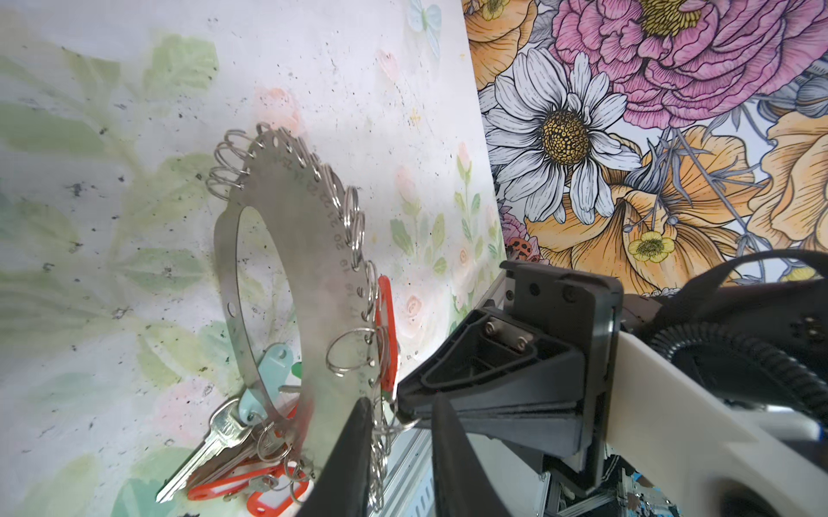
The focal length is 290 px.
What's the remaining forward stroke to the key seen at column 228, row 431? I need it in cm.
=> Around 5.3 centimetres.
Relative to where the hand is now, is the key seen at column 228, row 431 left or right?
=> Left.
